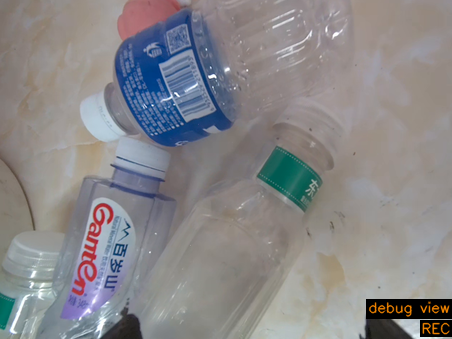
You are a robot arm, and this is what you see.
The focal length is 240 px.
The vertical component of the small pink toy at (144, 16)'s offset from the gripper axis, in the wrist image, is 11 centimeters up.
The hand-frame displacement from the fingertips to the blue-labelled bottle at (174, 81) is 4 centimeters to the left, 8 centimeters up and 7 centimeters forward.
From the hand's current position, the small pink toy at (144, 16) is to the left.
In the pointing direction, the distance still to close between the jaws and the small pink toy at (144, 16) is 14 centimeters.
